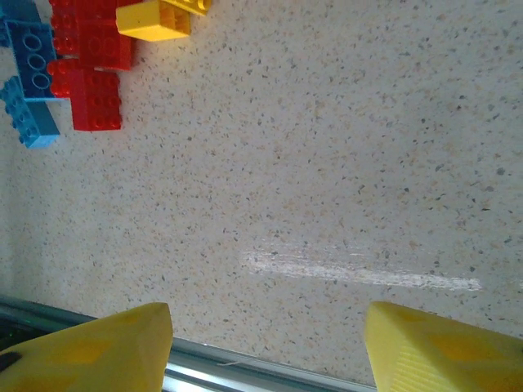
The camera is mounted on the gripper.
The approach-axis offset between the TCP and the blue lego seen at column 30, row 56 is 0.233 m.
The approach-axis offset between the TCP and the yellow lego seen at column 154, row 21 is 0.166 m.
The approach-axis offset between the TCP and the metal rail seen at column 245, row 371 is 0.120 m.
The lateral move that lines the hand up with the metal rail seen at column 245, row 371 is 0.017 m left.
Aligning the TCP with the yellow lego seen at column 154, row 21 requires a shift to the left.
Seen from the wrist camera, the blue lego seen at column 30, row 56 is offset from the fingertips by 0.204 m left.
